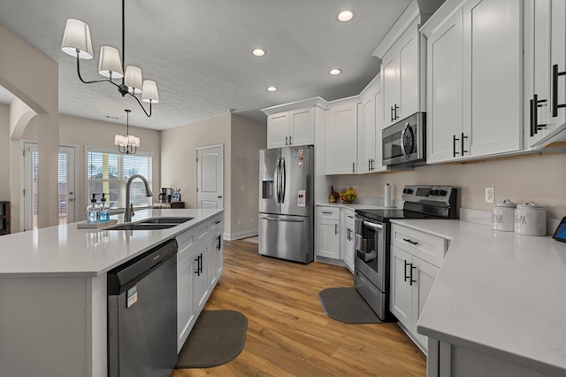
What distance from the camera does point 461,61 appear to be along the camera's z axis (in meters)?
1.87

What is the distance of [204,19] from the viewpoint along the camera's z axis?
246 cm

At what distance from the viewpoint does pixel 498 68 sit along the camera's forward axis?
1.57 m

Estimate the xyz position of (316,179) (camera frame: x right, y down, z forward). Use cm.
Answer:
(51, -14, 409)

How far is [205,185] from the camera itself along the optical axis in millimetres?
6273

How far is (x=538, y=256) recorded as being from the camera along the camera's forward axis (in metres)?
1.12

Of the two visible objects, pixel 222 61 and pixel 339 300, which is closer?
pixel 339 300

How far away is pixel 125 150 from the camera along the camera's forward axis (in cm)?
666

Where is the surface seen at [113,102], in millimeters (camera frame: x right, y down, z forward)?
(-3089, -1573, 4848)

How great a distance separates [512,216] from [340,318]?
152 cm

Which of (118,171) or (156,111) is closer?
(156,111)

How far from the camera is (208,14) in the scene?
7.84 feet

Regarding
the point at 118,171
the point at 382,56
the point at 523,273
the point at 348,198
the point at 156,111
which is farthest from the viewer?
the point at 118,171

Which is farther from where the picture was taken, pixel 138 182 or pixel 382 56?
pixel 138 182

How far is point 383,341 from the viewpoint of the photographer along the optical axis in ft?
6.64

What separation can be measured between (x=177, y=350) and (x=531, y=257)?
1977 mm

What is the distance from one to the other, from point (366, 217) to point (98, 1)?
3004 millimetres

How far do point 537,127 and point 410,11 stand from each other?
1.57 m

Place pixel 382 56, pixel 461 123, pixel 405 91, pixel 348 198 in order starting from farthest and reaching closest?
1. pixel 348 198
2. pixel 382 56
3. pixel 405 91
4. pixel 461 123

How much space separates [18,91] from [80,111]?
3.05 meters

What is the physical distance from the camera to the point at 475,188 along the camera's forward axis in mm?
2170

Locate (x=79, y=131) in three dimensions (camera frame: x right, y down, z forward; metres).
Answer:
(-4.54, -1.27, 5.93)

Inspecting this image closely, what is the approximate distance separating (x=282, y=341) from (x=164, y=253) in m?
1.18
